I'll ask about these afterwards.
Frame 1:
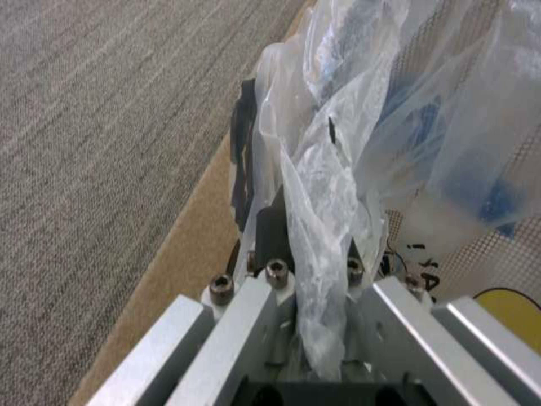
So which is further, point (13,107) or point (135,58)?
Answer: Probably point (135,58).
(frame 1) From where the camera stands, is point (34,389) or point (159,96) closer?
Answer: Point (34,389) is in front.
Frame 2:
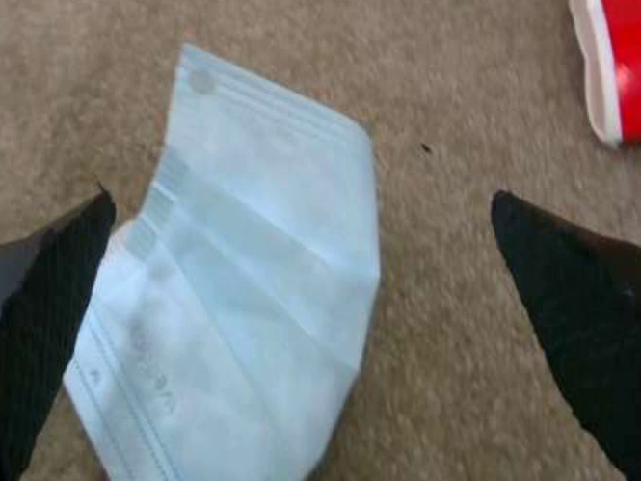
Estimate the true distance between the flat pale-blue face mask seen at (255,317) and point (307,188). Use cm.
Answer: Best guess: 4 centimeters.
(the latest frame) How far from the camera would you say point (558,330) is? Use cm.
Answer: Looks like 11 centimeters.
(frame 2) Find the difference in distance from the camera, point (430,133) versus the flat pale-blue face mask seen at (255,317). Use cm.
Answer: That's about 9 centimeters.
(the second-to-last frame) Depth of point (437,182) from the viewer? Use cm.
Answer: Its depth is about 20 centimeters.
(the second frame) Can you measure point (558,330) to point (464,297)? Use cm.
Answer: Roughly 9 centimeters.
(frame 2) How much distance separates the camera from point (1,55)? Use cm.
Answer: It's 21 centimeters away.
